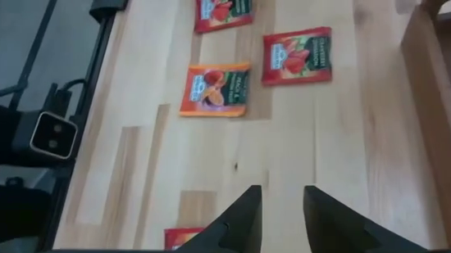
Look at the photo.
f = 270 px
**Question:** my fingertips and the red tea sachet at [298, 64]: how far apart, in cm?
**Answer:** ~20.4cm

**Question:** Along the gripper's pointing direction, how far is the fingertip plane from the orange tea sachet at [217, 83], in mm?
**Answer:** ~208mm

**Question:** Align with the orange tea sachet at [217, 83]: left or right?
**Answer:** left

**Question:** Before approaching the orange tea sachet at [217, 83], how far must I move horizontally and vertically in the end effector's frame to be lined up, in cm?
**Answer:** left 5.6cm and up 2.0cm

